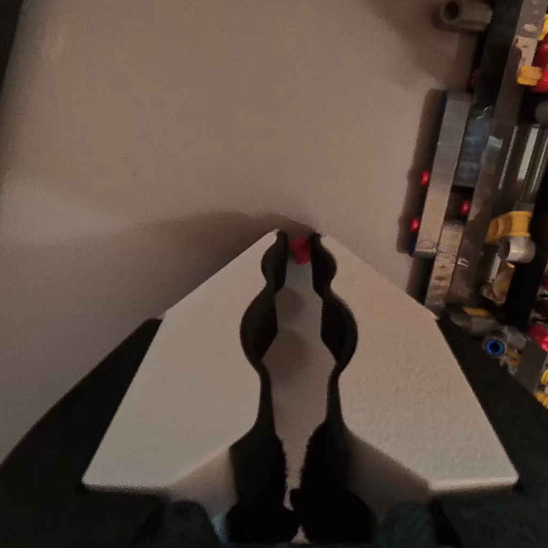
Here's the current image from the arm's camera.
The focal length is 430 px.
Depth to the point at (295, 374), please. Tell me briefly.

Somewhere near 17 centimeters.

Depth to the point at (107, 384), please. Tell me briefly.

Somewhere near 8 centimeters.

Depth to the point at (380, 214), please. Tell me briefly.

Somewhere near 15 centimeters.

